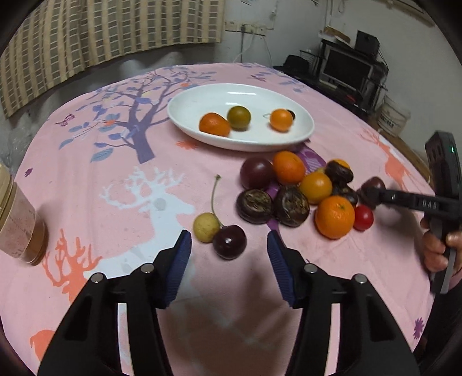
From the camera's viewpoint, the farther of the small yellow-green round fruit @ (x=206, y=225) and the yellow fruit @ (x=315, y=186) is the yellow fruit.
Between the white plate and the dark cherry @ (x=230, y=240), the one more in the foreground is the dark cherry.
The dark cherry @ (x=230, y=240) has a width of 3cm.
